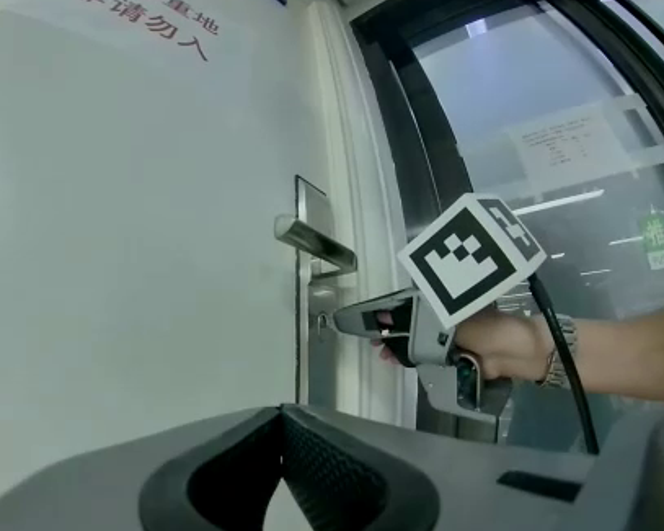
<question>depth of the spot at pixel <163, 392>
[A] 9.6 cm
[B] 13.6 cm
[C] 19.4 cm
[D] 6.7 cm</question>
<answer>[B] 13.6 cm</answer>
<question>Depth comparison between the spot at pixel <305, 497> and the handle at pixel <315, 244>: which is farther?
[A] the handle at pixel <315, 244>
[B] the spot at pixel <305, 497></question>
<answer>[A] the handle at pixel <315, 244></answer>
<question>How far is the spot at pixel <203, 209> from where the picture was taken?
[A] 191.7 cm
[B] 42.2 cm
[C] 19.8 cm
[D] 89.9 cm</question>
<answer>[C] 19.8 cm</answer>
